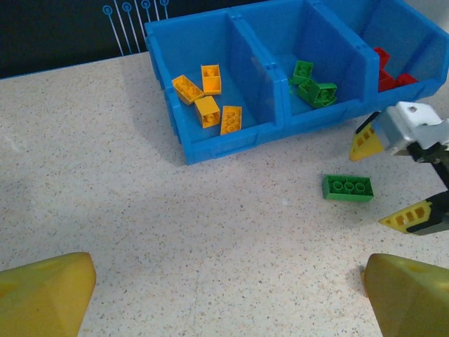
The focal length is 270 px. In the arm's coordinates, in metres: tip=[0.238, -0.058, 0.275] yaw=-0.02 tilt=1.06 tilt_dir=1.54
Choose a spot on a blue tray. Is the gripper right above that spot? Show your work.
Blue tray: pixel (231, 144)
Going straight down, the gripper lands at: (222, 325)
Error right in the picture: about 0.008 m
Error up in the picture: about 0.227 m
Picture right, in the arm's axes = (cos(yaw), sin(yaw)) = (cos(-0.02), sin(-0.02)) = (1.000, -0.020)
Picture up, in the arm's axes = (-sin(yaw), cos(yaw)) = (0.020, 1.000)
Move = error right * picture right + error up * picture up = 0.008 * (1.000, -0.020) + 0.227 * (0.020, 1.000) = (0.013, 0.227) m
Target = tip + move = (0.238, -0.058) + (0.013, 0.227) = (0.251, 0.169) m
Length of the move = sqrt(0.013^2 + 0.227^2) = 0.227 m
Lined up (within 0.02 m)? 0.227 >= 0.02, so no
